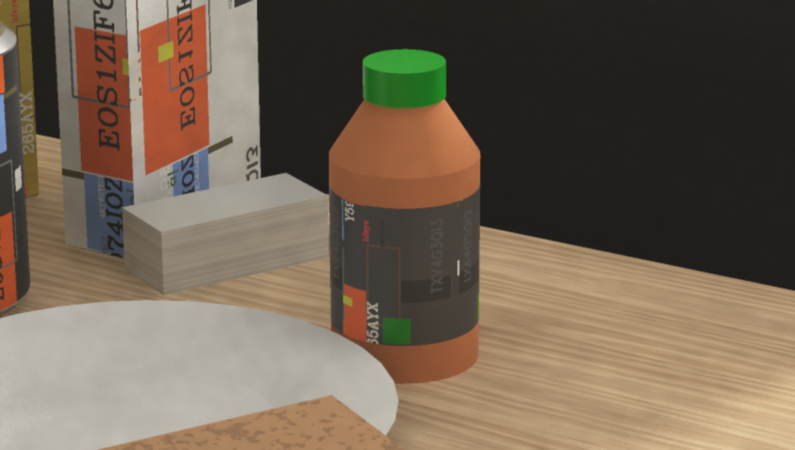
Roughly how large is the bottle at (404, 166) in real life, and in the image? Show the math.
True size ≈ 12.1 cm
Edge pixels: (404, 50), (404, 382)
Size in pixels = 382 - 50 = 332 px
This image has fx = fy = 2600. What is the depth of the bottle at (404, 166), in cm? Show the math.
Distance from the camera = focal length · true size / size in pixels = 2600 · 12.1 / 332 = 94.8 cm
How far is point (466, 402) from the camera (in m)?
0.936
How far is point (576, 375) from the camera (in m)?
0.959
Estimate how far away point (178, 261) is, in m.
1.032
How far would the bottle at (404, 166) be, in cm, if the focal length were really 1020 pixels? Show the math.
Distance from the camera = focal length · true size / size in pixels = 1020 · 12.1 / 332 = 37.2 cm
